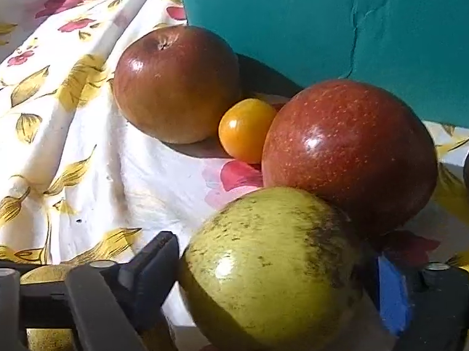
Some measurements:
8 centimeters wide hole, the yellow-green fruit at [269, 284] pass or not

Yes

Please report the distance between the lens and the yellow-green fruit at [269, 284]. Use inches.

4.1 inches

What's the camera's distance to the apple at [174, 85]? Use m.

0.214 meters

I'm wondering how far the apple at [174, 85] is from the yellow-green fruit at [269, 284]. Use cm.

13.2 centimeters

